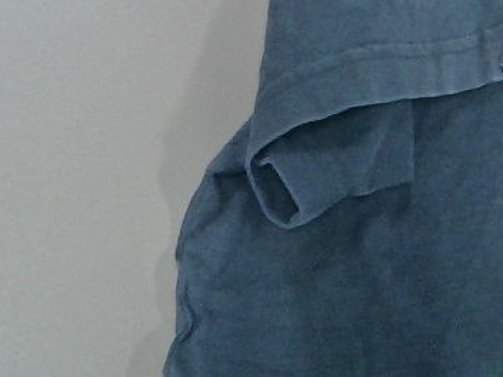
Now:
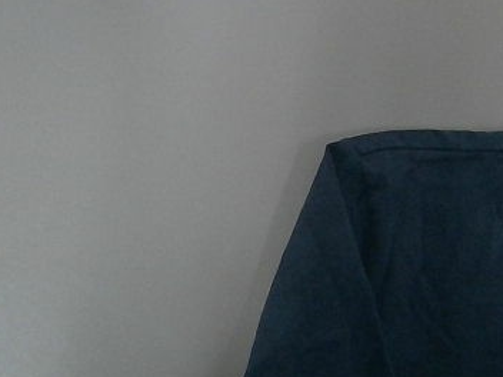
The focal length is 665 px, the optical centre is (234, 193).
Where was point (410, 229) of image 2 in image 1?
out of view
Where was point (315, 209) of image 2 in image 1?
out of view
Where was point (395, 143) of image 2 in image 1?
out of view
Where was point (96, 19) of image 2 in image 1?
out of view
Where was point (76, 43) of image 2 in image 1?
out of view
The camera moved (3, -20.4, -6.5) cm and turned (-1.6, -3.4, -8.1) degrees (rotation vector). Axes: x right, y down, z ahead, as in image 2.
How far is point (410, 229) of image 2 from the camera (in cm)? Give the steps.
Same point in image 1: out of view, so can't triangulate
Estimated depth ≈ 39.8 cm
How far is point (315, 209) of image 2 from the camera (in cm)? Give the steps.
Same point in image 1: out of view, so can't triangulate
Estimated depth ≈ 38.6 cm
